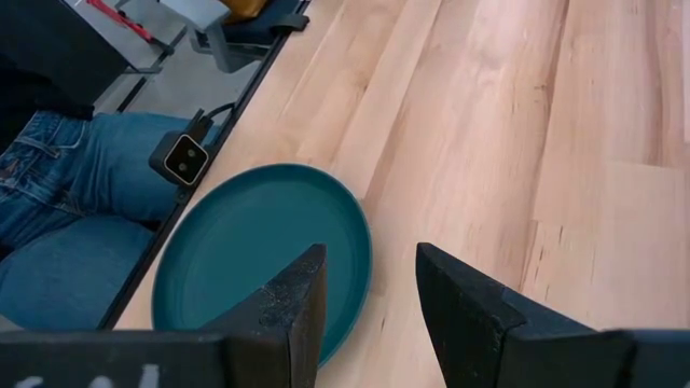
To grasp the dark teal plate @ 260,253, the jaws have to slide left.
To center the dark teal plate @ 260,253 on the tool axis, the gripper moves 9 cm to the left and 11 cm down.
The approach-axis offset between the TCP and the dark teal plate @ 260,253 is 18 cm.
